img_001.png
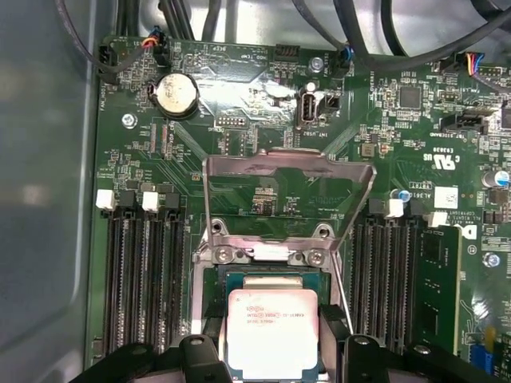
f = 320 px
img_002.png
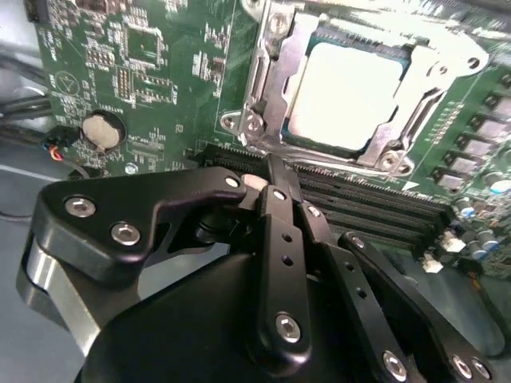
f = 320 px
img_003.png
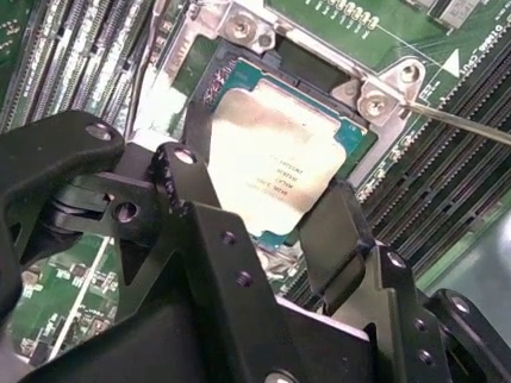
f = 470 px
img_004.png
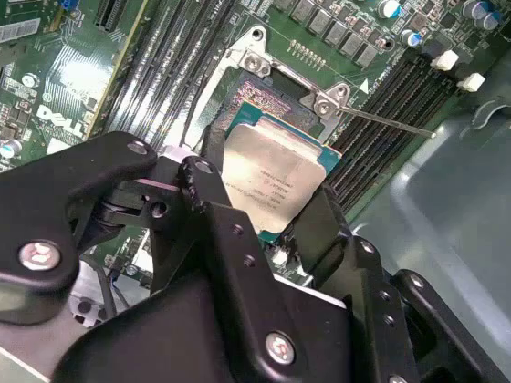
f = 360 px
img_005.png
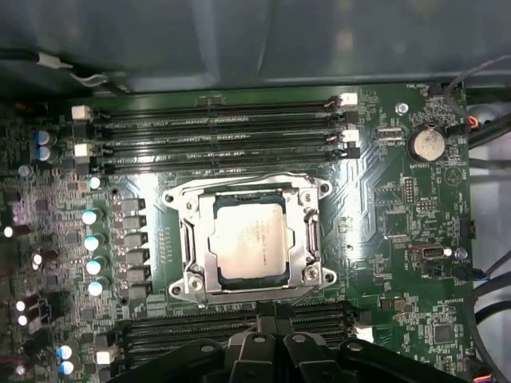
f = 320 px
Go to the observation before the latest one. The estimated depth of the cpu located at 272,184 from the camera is 0.147 m.
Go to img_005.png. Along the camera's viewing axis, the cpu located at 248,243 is 0.188 m out.
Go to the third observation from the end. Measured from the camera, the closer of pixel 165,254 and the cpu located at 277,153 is pixel 165,254.
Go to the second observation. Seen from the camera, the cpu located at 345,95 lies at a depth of 0.139 m.
